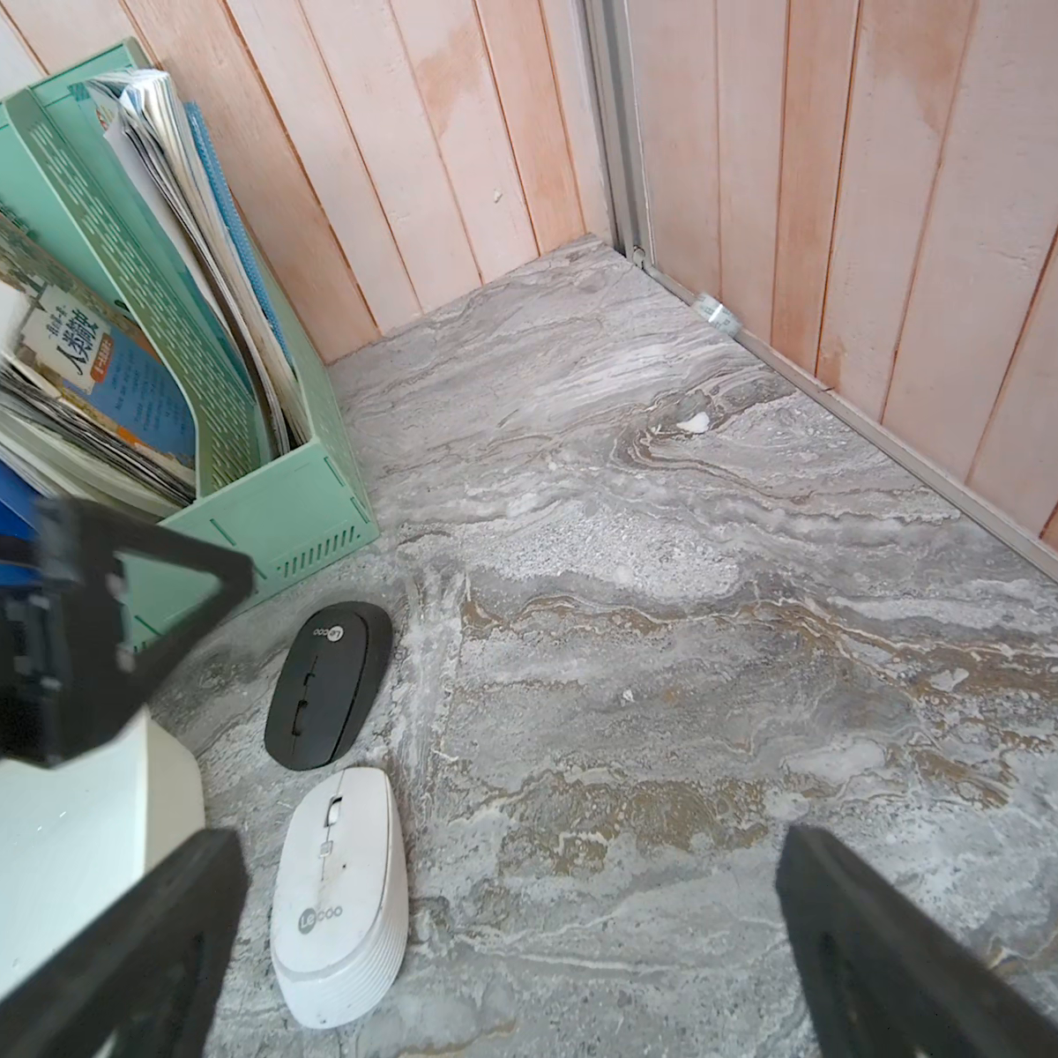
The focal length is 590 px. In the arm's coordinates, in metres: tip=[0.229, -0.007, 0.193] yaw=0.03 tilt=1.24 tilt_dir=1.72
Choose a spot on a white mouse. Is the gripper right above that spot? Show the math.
White mouse: pixel (340, 897)
Where the gripper would land: (673, 1015)
Error right in the picture ≈ -0.133 m
Error up in the picture ≈ 0.038 m
Picture right, in the arm's axes = (cos(yaw), sin(yaw)) = (cos(0.03), sin(0.03)) = (1.000, 0.030)
Picture up, in the arm's axes = (-sin(yaw), cos(yaw)) = (-0.030, 1.000)
Move = error right × picture right + error up × picture up = -0.133 × (1.000, 0.030) + 0.038 × (-0.030, 1.000) = (-0.134, 0.034) m
New position = tip + move = (0.229, -0.007) + (-0.134, 0.034) = (0.095, 0.027) m
Length of the move = √((-0.134)² + 0.034²) = 0.138 m
Lined up (within 0.02 m)? 0.138 ≥ 0.02, so no
